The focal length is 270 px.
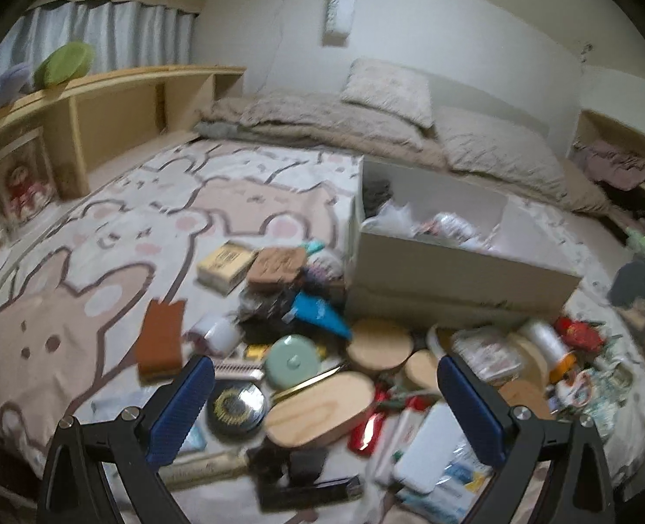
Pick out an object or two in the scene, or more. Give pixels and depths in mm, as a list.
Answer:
- bear-print blanket (109, 225): 369 mm

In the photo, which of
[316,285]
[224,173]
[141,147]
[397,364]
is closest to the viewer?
[397,364]

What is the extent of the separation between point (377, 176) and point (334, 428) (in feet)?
1.324

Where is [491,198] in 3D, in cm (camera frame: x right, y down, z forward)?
(32.8, -13.0, 43.7)

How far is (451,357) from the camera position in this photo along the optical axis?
0.317 feet

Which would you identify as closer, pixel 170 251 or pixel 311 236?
pixel 170 251

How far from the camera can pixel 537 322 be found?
24.5 centimetres

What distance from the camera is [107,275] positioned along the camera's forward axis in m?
0.284

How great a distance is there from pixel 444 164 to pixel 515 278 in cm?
78.8

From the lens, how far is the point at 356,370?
24.2cm

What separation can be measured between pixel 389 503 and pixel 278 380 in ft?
0.474

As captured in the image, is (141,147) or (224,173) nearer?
(224,173)

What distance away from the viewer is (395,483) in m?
0.148

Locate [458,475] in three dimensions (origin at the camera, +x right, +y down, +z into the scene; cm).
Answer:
(11.0, 16.9, 14.1)

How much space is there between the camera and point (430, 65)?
0.986m

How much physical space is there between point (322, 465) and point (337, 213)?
0.439 meters

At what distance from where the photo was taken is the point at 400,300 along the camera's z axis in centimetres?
27.1

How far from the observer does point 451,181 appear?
0.435m
